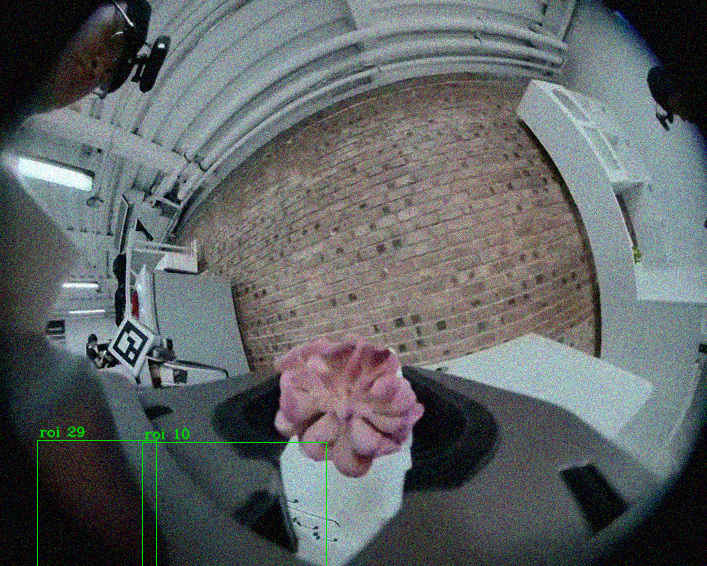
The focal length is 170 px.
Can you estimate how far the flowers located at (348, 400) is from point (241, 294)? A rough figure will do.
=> The direct distance between point (241, 294) and the flowers located at (348, 400) works out to 125 centimeters.
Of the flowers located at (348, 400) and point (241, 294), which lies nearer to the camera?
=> For the flowers located at (348, 400) versus point (241, 294), closer to the camera is the flowers located at (348, 400).
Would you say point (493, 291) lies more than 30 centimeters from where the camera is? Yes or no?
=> Yes
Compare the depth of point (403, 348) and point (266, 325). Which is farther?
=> Of the two, point (403, 348) and point (266, 325), the farther is point (266, 325).
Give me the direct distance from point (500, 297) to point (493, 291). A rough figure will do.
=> Point (500, 297) and point (493, 291) are 5 centimeters apart.
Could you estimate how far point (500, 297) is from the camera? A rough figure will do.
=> The depth of point (500, 297) is 61 centimeters.
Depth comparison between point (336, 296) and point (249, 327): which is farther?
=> Of the pair point (336, 296) and point (249, 327), the one farther out is point (249, 327).
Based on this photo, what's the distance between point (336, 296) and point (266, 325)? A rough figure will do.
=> The real-world distance between point (336, 296) and point (266, 325) is approximately 52 centimeters.
